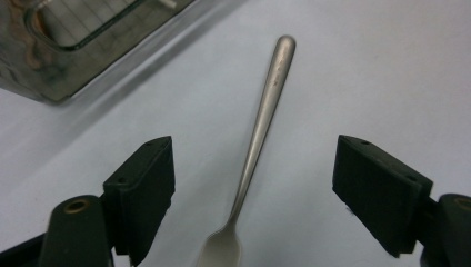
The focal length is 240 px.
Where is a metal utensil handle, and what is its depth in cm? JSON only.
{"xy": [283, 52], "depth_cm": 16.2}
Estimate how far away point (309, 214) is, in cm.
14.7
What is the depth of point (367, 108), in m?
0.160
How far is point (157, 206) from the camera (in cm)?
7.7
